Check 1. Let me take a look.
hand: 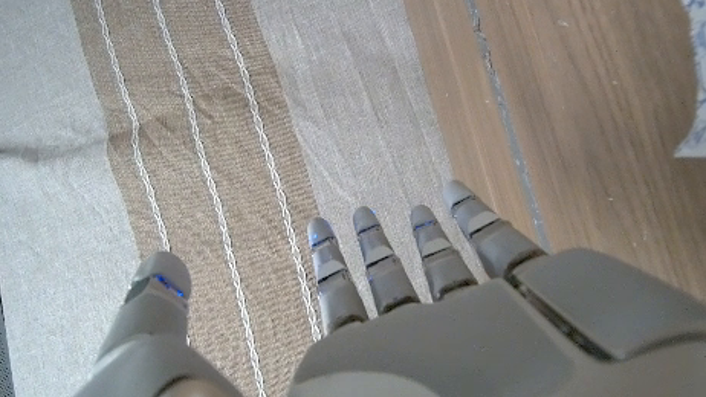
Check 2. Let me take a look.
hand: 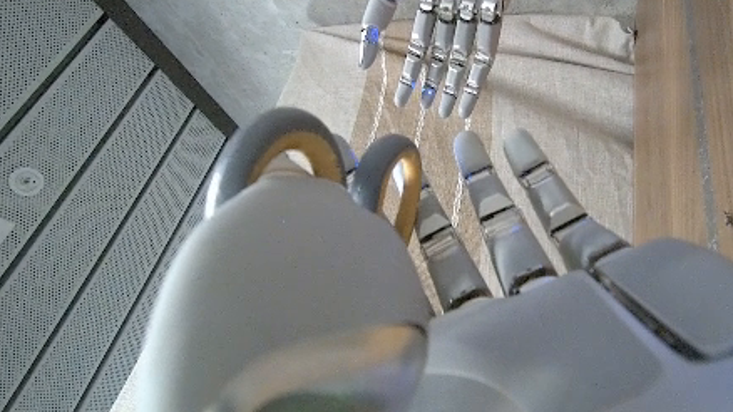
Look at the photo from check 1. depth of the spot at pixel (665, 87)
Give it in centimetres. 12.3
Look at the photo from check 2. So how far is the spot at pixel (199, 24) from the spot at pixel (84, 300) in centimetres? 89.3
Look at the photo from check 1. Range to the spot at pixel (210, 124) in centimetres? 58.9
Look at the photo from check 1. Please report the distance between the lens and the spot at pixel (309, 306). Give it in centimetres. 53.2
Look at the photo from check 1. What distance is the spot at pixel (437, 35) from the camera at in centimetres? 41.4
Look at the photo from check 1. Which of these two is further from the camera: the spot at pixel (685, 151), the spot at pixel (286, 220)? spot at pixel (286, 220)
